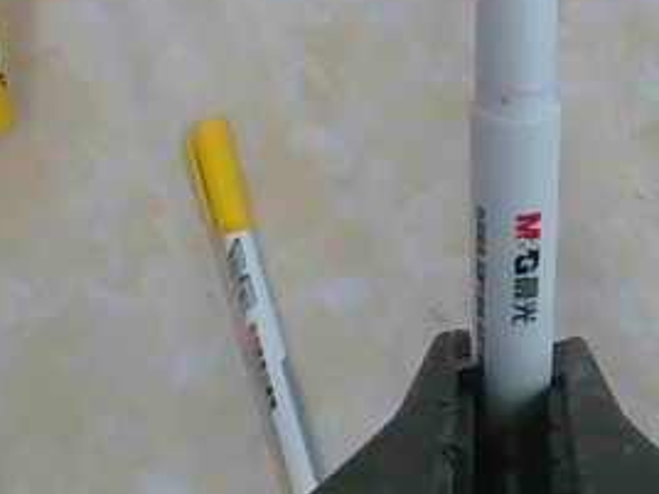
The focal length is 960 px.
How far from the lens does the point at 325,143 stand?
36.7 cm

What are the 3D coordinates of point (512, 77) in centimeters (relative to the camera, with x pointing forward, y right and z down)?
(9.3, 1.8, -1.7)

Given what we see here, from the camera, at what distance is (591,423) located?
0.102 meters

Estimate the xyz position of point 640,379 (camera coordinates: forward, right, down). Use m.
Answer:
(0.367, 0.123, 0.053)

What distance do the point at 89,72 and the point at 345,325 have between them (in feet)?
0.412

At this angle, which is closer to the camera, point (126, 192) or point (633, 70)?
point (126, 192)

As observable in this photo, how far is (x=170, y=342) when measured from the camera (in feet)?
1.101

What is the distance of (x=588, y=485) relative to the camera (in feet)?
0.281

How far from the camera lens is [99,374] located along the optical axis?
1.078 ft

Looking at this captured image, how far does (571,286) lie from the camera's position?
14.64 inches

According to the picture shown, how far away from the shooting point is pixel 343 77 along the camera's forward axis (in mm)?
376

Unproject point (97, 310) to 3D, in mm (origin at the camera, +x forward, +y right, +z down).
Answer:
(334, -74, 21)

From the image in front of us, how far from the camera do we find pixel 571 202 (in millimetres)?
382

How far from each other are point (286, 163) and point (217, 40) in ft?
0.173

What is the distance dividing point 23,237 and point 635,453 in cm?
27.5

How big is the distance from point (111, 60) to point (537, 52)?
0.287 m

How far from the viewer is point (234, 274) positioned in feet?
1.109

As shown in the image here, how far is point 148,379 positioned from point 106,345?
0.057 ft

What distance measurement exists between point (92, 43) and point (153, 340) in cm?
10.8
